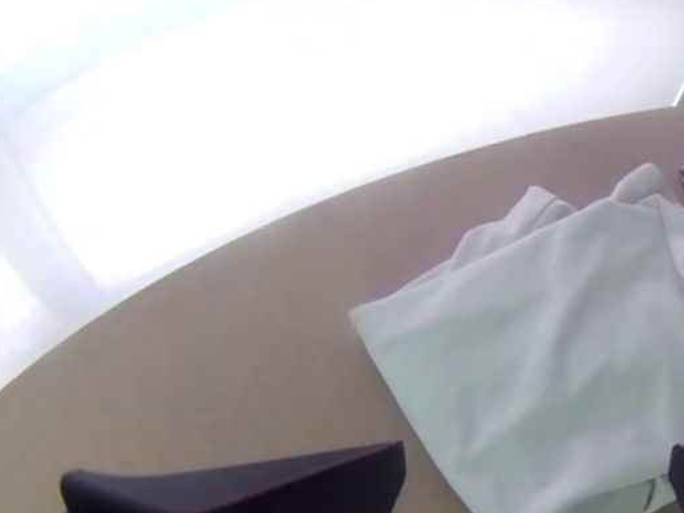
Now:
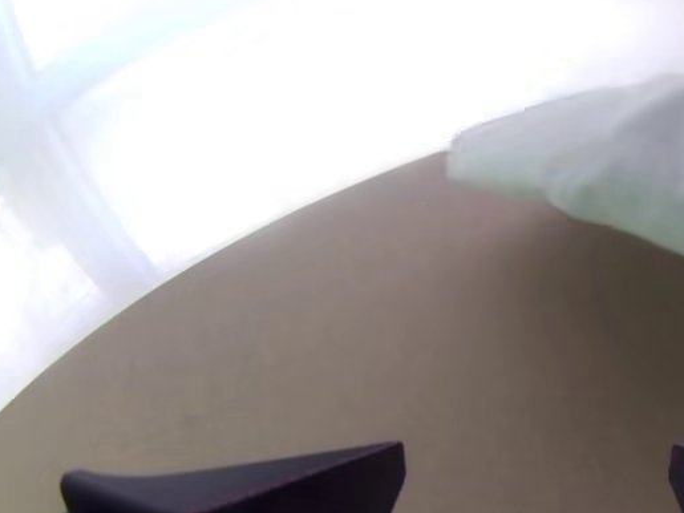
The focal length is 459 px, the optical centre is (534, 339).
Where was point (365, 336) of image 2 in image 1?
[301, 376]
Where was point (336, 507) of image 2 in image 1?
on the gripper
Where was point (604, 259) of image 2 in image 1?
hidden
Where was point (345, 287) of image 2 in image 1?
[282, 323]
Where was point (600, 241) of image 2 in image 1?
hidden
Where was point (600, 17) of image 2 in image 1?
[557, 36]
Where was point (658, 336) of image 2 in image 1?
hidden
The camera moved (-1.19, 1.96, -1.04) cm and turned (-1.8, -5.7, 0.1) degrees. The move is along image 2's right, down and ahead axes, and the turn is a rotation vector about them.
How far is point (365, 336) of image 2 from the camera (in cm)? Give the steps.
Same point in image 1: (301, 376)
Lens distortion: too large to triangulate
Estimated depth ≈ 33.3 cm
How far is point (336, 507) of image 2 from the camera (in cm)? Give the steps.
Same point in image 1: it moves with the camera, so can't triangulate
Estimated depth ≈ 7.7 cm
